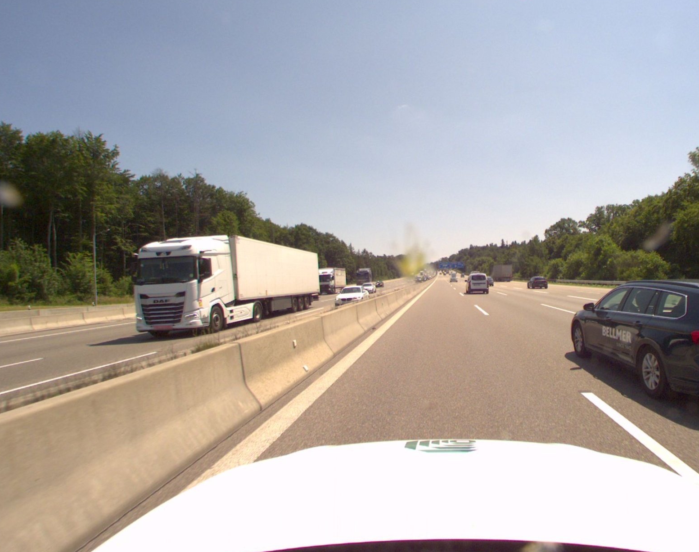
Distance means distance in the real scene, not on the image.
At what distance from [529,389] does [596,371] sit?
67.2 inches

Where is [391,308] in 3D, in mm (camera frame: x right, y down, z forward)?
(1976, 1397, 19203)

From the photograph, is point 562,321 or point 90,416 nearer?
point 90,416

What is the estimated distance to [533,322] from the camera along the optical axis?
43.3 feet

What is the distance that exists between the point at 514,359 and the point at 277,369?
409 centimetres

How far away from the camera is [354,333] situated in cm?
1106

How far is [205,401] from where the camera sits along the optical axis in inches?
180

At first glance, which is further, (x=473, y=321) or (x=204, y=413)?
(x=473, y=321)

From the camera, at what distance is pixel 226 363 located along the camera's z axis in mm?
5060

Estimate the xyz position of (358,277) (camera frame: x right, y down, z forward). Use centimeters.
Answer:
(217, 19, 7873)

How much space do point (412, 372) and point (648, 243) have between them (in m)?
72.7

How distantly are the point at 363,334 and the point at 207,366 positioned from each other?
7.29 m

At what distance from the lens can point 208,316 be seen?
1876cm

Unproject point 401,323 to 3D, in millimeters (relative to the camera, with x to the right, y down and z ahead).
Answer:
(1833, 1560, 14447)

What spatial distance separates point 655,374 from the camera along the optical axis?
4513mm

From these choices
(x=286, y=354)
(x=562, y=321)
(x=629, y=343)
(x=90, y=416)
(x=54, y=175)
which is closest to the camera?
(x=90, y=416)

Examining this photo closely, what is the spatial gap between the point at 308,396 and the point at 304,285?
24.4 meters

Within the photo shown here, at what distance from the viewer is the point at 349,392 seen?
587 centimetres

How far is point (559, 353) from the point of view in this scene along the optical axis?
7.83 m

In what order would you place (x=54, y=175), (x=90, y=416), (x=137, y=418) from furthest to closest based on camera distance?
1. (x=54, y=175)
2. (x=137, y=418)
3. (x=90, y=416)

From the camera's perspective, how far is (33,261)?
195 ft

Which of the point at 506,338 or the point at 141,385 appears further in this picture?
the point at 506,338

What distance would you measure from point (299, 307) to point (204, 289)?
35.2 feet
